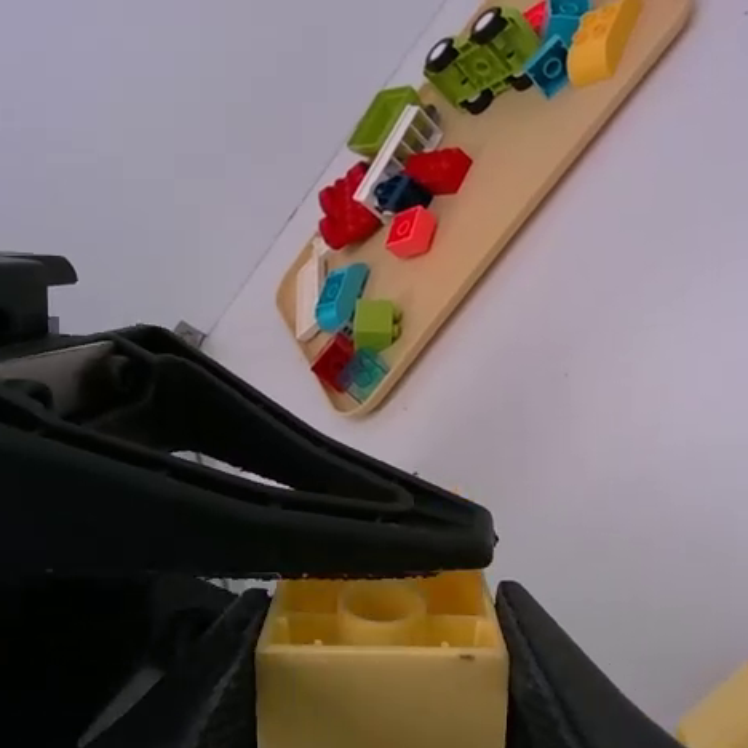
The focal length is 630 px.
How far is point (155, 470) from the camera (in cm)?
7.6
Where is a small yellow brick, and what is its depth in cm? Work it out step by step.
Location: (379, 704)
Endpoints: (256, 668), (507, 668)
Size in pixels = 507 - 256 = 251 px
True size ≈ 3.0 cm
Distance from the camera = focal length × true size / size in pixels = 630 × 3.0 / 251 = 7.5 cm
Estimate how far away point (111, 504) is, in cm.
7.2
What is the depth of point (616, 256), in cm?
36.0
